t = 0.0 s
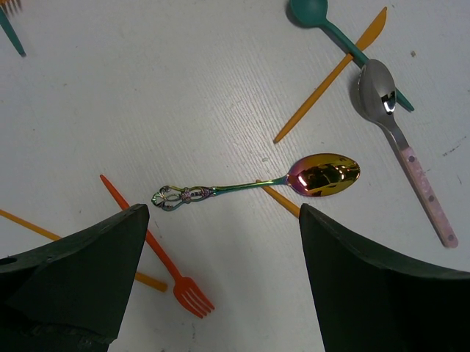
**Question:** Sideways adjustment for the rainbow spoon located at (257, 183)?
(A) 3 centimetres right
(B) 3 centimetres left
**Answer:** (A)

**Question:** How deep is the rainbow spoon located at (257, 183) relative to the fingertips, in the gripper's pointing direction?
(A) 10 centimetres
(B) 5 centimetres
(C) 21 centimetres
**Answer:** (A)

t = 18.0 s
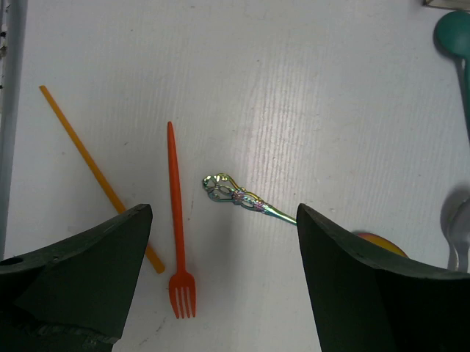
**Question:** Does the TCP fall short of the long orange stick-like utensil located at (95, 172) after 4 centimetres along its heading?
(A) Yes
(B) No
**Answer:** (A)

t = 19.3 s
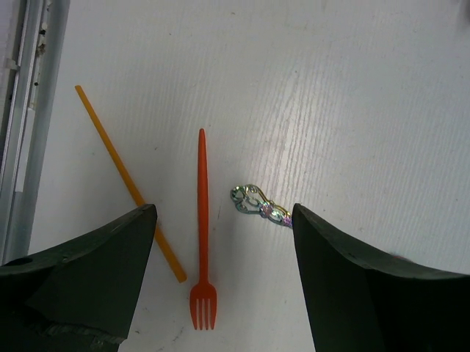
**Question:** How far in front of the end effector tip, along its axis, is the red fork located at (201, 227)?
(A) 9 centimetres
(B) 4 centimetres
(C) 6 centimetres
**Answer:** (B)

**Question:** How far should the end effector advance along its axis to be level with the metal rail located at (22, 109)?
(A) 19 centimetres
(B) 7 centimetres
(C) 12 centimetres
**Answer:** (C)

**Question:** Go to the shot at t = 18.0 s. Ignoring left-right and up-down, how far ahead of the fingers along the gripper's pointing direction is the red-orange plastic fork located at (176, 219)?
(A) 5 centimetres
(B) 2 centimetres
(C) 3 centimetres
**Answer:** (A)

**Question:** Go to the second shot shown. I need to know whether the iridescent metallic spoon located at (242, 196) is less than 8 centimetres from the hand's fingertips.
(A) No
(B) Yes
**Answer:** (A)

